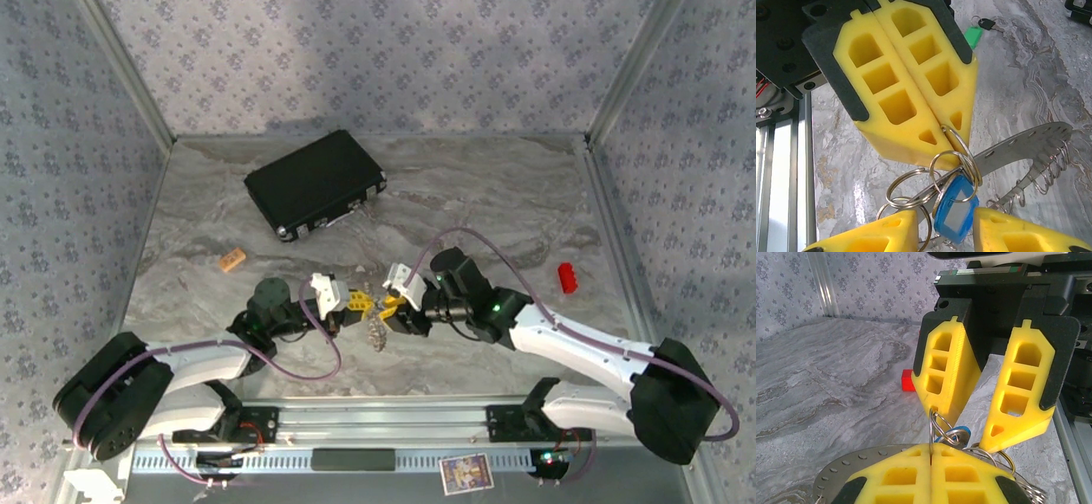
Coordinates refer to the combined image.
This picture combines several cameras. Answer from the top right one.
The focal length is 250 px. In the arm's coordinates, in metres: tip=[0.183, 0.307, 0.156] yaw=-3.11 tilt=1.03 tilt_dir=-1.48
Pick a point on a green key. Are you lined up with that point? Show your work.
Green key: pixel (974, 35)
Where the gripper would land, going straight down: (945, 220)
Error right in the picture ≈ 0.033 m
Error up in the picture ≈ 0.269 m
Picture right, in the arm's axes = (cos(yaw), sin(yaw)) = (cos(-3.11), sin(-3.11)) = (-1.000, -0.032)
Picture up, in the arm's axes = (-sin(yaw), cos(yaw)) = (0.032, -1.000)
Move = error right · picture right + error up · picture up = 0.033 · (-1.000, -0.032) + 0.269 · (0.032, -1.000) = (-0.024, -0.270) m
New position = tip + move = (0.183, 0.307) + (-0.024, -0.270) = (0.159, 0.037) m
Length of the move = √((-0.024)² + (-0.270)²) = 0.271 m
Lined up (within 0.02 m)? 0.271 ≥ 0.02, so no
